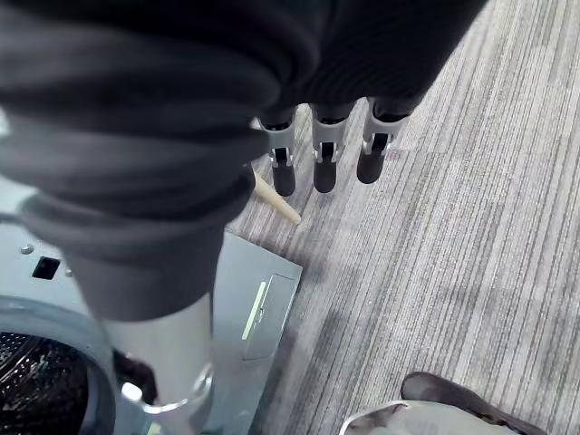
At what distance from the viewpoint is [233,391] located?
0.475 m

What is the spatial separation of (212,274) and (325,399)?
0.549 meters

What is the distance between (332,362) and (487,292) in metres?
0.286

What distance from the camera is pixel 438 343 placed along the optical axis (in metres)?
0.469

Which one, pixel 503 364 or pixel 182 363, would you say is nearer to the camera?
pixel 182 363

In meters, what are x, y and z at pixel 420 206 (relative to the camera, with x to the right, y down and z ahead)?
(0.275, -0.048, 0.546)

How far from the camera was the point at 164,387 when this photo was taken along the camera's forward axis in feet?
0.251

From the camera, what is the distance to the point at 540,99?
1.678 ft

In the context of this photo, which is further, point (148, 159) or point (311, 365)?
point (311, 365)

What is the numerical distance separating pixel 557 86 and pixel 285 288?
61.2 centimetres

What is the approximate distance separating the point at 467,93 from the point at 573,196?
0.270 metres

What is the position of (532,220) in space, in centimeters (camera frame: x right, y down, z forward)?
(41.4, -1.7, 46.2)

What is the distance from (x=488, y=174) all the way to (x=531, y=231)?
119 millimetres

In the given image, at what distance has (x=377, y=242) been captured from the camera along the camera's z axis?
0.561 metres

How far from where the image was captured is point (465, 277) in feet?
1.573

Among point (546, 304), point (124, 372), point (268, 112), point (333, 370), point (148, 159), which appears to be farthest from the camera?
point (333, 370)

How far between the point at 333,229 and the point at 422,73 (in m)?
0.541

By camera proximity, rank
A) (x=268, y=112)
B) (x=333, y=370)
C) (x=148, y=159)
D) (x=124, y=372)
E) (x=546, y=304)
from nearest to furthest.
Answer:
1. (x=148, y=159)
2. (x=124, y=372)
3. (x=268, y=112)
4. (x=546, y=304)
5. (x=333, y=370)

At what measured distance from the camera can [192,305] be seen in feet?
0.229

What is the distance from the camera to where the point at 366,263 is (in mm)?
558

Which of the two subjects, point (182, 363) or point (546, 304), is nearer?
point (182, 363)

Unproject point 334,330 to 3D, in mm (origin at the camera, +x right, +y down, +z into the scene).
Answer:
(112, 189, 548)

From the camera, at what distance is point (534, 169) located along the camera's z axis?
48.3cm
